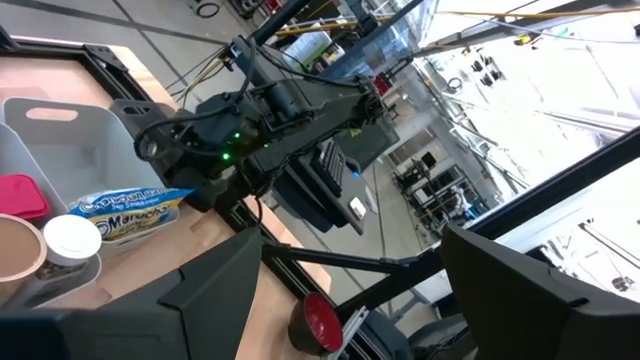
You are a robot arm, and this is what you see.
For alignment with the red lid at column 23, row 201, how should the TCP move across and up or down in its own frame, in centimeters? To line the gripper up with the red lid at column 23, row 201 in its own frame, it should move 28.0 cm to the left and 5.9 cm down.
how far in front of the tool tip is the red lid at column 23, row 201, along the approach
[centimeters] In the pointing direction, the distance still to close between the jaws and the red lid at column 23, row 201 is 16.8 cm.
